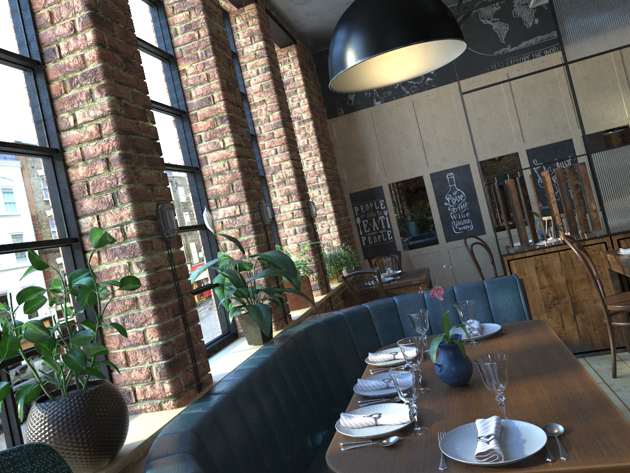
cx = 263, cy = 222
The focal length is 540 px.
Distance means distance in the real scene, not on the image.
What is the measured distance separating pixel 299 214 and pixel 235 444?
259 centimetres

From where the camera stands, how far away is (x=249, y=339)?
2796 millimetres

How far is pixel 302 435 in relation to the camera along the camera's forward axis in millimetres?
2345

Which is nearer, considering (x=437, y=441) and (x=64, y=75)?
(x=437, y=441)

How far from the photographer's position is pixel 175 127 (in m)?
3.11

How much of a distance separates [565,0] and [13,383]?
423 centimetres

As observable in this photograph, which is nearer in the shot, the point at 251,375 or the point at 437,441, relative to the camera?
the point at 437,441

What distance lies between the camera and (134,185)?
2.02 m

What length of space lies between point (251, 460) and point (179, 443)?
42 cm

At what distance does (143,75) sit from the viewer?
7.40ft

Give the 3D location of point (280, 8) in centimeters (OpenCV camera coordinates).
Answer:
(14, -190, 483)

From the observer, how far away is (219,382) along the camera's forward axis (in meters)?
2.21

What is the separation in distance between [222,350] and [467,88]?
13.9ft

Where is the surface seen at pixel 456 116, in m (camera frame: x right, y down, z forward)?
(2.05, -1.12, 5.77)

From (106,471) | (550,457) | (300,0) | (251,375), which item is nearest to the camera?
(550,457)

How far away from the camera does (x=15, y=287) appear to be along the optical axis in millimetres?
1739

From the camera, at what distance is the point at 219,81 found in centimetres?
314

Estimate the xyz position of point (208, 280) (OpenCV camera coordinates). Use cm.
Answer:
(-31, 33, 306)

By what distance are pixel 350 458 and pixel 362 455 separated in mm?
35

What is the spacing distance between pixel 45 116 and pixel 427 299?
2285mm

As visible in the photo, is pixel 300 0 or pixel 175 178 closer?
pixel 175 178

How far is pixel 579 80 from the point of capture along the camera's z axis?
212 inches

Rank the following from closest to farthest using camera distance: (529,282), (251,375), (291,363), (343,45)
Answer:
(343,45) → (251,375) → (291,363) → (529,282)
